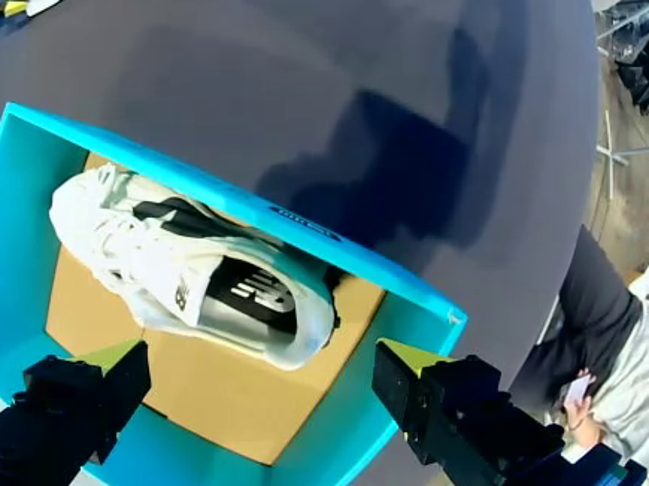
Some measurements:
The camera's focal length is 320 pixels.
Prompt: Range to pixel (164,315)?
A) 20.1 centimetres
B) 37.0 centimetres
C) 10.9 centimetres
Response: A

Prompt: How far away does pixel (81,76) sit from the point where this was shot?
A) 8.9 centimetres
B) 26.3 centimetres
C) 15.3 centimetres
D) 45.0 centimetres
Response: B

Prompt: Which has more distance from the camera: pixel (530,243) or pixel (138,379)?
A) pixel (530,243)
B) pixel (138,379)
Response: A

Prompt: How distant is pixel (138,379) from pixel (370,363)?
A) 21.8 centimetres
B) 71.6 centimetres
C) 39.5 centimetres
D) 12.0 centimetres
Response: A

